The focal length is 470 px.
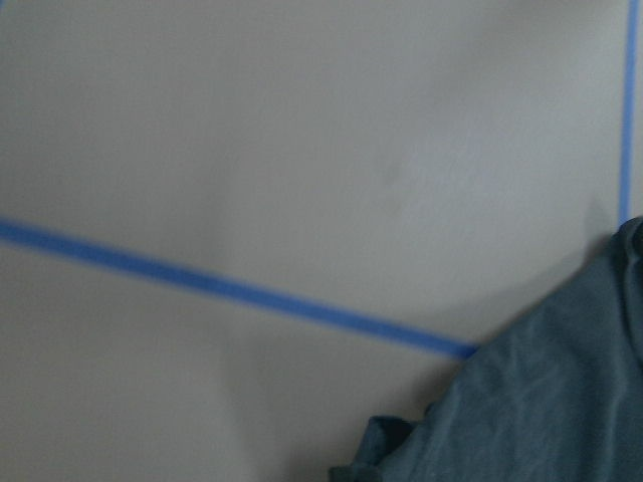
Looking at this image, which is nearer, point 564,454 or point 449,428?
point 449,428

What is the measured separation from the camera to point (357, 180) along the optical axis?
0.255 meters

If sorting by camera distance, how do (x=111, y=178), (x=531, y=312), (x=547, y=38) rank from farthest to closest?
(x=547, y=38), (x=531, y=312), (x=111, y=178)

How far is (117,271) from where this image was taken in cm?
21.3

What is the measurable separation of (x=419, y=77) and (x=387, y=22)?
38 mm

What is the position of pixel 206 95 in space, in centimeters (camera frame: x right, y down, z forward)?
(-5.9, -7.6, 24.0)

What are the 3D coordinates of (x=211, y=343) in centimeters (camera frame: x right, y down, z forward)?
(-5.2, 4.7, 21.8)

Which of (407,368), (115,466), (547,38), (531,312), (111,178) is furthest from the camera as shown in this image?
(547,38)

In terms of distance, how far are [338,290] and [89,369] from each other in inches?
4.70

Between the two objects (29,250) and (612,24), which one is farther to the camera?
(612,24)

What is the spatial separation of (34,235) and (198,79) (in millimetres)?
108

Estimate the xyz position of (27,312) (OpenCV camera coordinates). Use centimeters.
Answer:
(-12.7, 3.0, 20.1)

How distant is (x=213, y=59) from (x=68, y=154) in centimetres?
8.6

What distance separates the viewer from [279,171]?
244 millimetres

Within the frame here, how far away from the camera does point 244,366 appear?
0.220 meters

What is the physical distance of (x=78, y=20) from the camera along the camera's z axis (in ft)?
0.746

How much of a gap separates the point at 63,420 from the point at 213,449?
64mm

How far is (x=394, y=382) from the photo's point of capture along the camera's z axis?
9.44 inches

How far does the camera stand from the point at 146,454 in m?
0.203

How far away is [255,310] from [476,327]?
123 mm

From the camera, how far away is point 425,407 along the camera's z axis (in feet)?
0.795

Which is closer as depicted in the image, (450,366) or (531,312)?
(450,366)

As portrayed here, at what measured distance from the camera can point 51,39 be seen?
0.223 m
